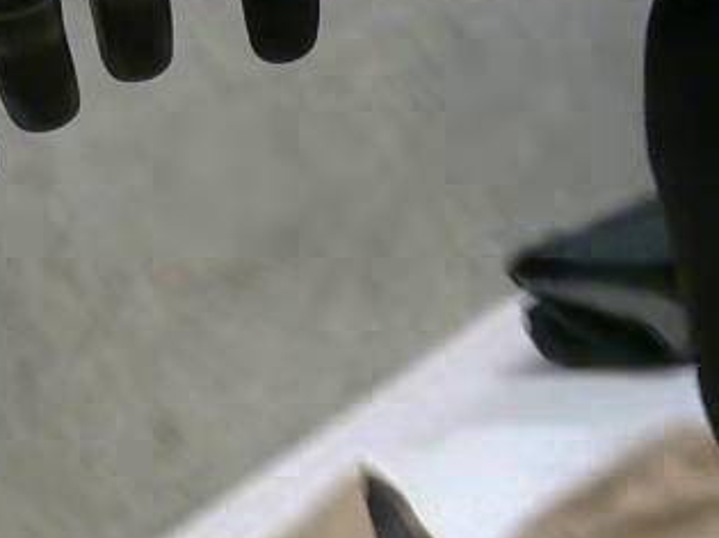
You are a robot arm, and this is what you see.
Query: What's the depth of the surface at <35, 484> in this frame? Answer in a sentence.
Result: The depth is 24.5 in.
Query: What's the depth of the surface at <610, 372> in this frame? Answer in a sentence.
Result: The depth is 24.7 in.
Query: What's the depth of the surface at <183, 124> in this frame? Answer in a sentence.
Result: The depth is 29.4 in.
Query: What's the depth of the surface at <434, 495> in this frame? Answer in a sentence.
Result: The depth is 21.6 in.
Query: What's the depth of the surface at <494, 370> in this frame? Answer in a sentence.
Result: The depth is 29.1 in.
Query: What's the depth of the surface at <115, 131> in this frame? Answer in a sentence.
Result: The depth is 27.8 in.
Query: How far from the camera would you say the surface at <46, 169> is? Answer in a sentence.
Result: It's 26.2 in away.
